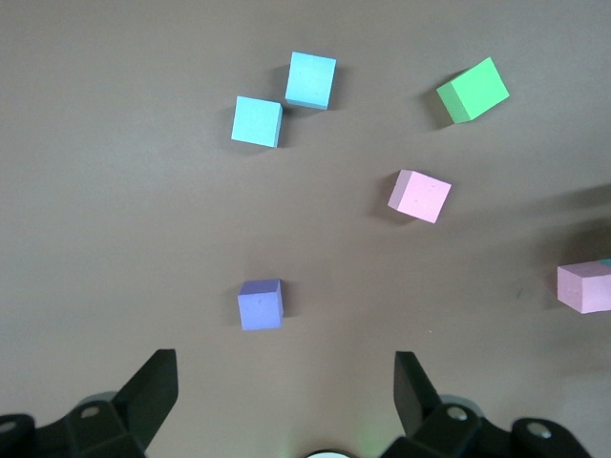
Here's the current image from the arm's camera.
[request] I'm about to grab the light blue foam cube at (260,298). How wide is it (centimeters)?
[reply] Around 6.7cm, I'd say.
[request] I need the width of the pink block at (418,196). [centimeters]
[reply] It's about 7.4cm across.
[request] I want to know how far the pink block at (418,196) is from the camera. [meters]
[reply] 0.526m, roughly.
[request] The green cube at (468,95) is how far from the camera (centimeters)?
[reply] Approximately 49.9cm.
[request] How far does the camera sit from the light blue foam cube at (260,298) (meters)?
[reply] 0.564m, roughly.
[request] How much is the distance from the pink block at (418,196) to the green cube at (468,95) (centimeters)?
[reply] roughly 14.9cm
